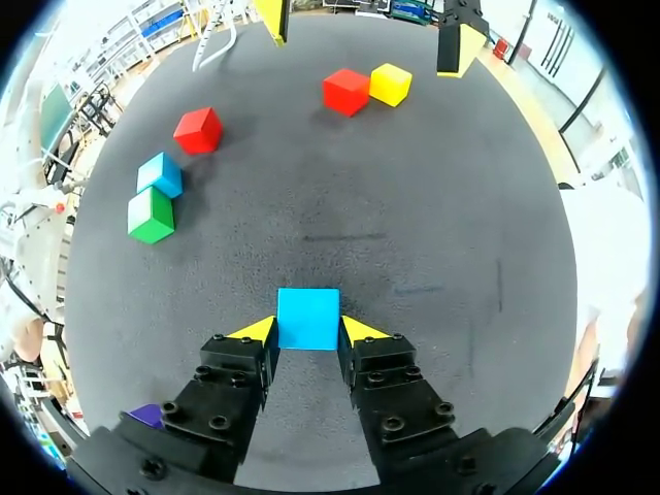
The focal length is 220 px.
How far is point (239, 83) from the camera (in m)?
0.197
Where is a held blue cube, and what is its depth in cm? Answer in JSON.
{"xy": [307, 315], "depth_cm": 9.6}
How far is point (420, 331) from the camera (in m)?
0.118
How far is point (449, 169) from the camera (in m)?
0.149
